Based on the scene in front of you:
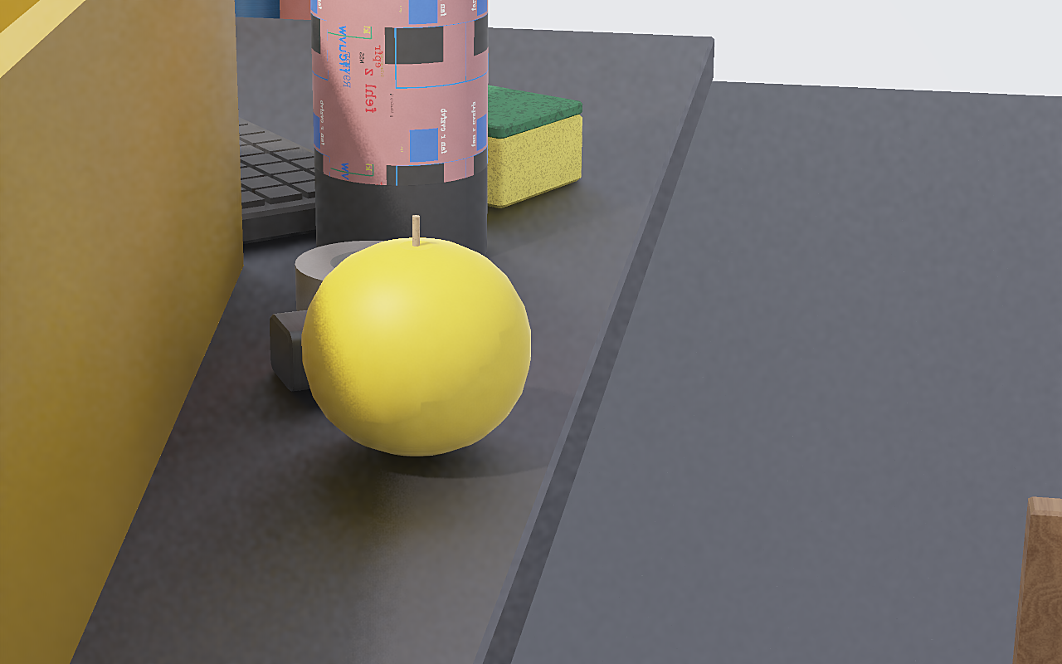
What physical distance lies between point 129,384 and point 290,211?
12.09 inches

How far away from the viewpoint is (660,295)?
3656mm

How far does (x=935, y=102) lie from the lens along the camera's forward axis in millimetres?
5046

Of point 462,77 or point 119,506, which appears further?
point 462,77

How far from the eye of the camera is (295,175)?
1008 millimetres

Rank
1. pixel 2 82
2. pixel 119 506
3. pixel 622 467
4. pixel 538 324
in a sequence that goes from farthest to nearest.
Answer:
pixel 622 467, pixel 538 324, pixel 119 506, pixel 2 82

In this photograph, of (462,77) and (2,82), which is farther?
(462,77)

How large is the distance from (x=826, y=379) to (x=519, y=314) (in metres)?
2.600

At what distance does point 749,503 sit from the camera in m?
2.830

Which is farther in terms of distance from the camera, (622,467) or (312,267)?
(622,467)

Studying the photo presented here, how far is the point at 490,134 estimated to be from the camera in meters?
1.009

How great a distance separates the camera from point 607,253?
95.4cm

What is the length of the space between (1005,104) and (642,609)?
9.270ft

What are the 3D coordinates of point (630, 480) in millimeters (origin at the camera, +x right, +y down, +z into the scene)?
(134, 200, 2899)

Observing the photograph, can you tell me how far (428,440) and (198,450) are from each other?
0.278 ft

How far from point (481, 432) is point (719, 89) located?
14.781 feet

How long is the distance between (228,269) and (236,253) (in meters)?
0.025

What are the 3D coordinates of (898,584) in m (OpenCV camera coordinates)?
(0.447, 0.307, 2.605)

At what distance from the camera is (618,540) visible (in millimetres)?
2715

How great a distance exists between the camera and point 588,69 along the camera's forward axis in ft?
4.315

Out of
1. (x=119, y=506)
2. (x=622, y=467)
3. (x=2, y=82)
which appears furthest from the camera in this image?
(x=622, y=467)

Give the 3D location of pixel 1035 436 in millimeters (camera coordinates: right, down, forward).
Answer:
(722, 149, 3066)

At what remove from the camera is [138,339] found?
0.686 m
